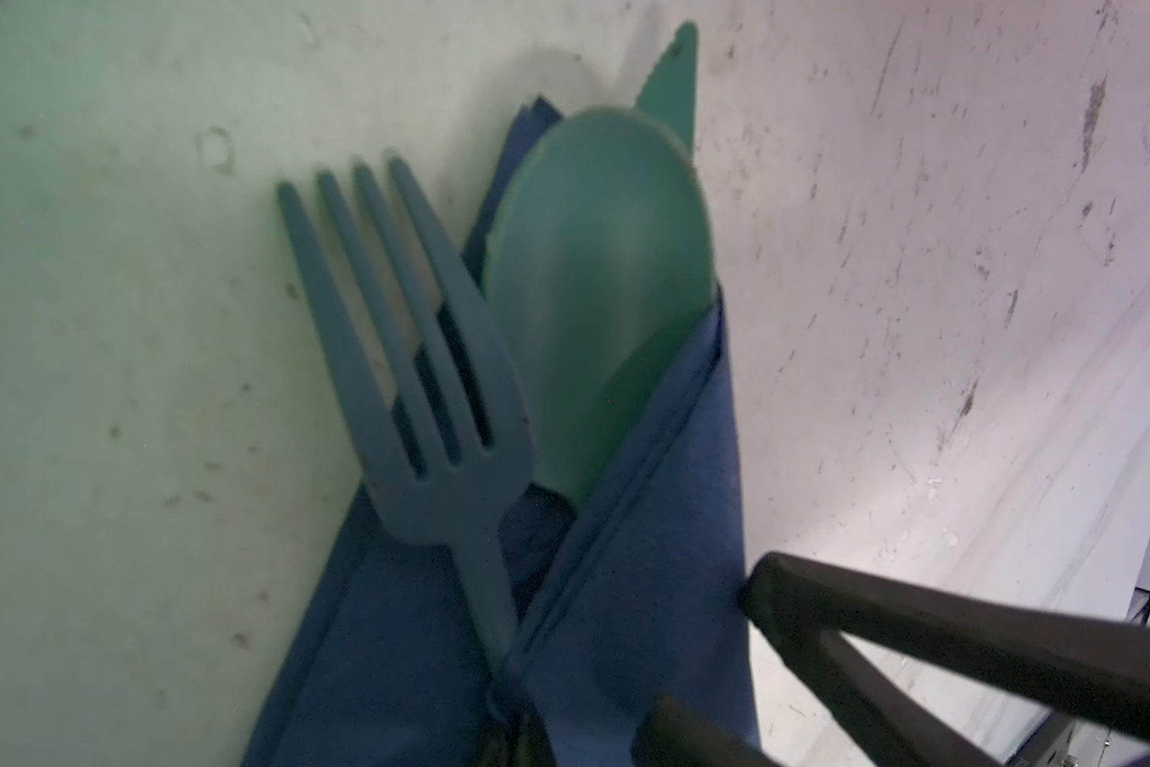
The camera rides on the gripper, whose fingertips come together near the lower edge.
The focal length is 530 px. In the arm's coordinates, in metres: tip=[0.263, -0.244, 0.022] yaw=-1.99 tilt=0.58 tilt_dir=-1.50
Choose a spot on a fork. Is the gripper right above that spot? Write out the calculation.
Fork: pixel (447, 490)
Going straight down, the gripper lands at: (487, 722)
Error right in the image: about -0.014 m
Error up in the image: about 0.049 m
Image right, in the arm's axes = (cos(yaw), sin(yaw)) = (cos(-1.99), sin(-1.99)) = (-0.407, -0.913)
Image up, in the arm's axes = (-sin(yaw), cos(yaw)) = (0.913, -0.407)
Move = error right * image right + error up * image up = -0.014 * (-0.407, -0.913) + 0.049 * (0.913, -0.407) = (0.050, -0.007) m
Target = tip + move = (0.263, -0.244) + (0.050, -0.007) = (0.313, -0.251) m
Length of the move = sqrt(0.050^2 + (-0.007)^2) = 0.050 m
Lined up (within 0.02 m)? 0.050 >= 0.02, so no
